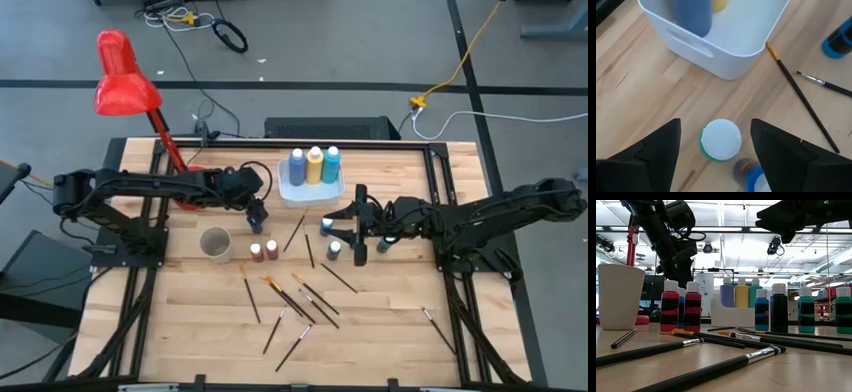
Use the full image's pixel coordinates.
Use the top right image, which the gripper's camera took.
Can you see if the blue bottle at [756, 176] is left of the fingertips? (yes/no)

no

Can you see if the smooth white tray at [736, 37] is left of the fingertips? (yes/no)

no

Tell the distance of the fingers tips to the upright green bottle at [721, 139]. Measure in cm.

1.0 centimeters

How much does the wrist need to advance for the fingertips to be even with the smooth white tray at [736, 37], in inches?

6.4 inches

